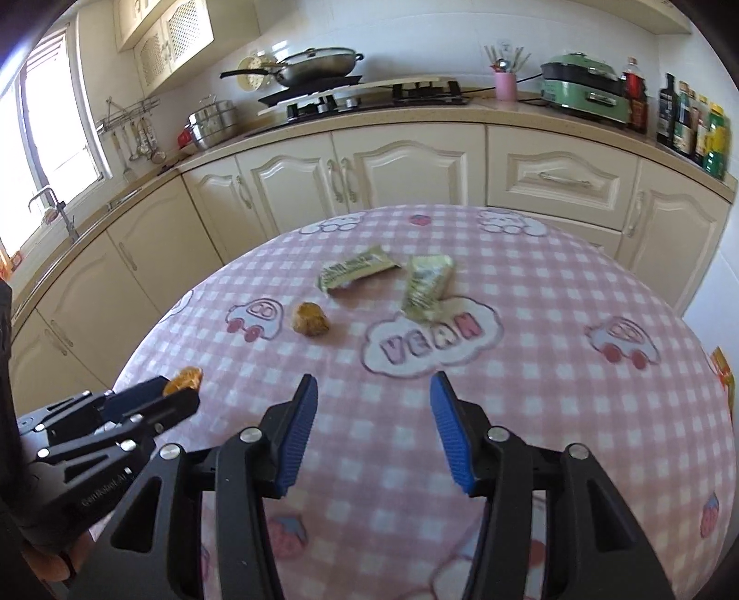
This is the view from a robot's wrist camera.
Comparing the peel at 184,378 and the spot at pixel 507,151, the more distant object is the spot at pixel 507,151.
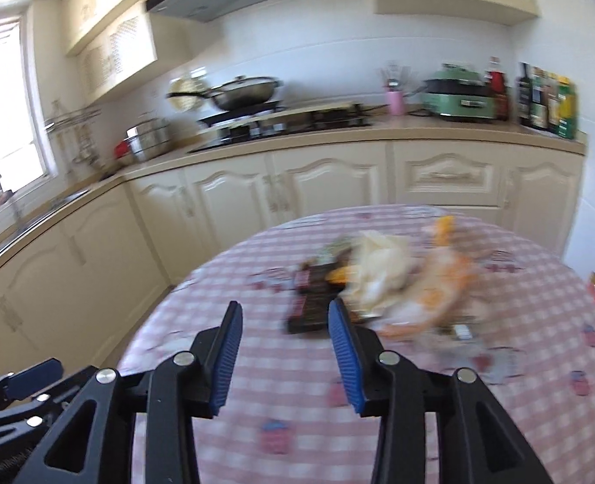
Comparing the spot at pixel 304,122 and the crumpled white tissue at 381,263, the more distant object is the spot at pixel 304,122.
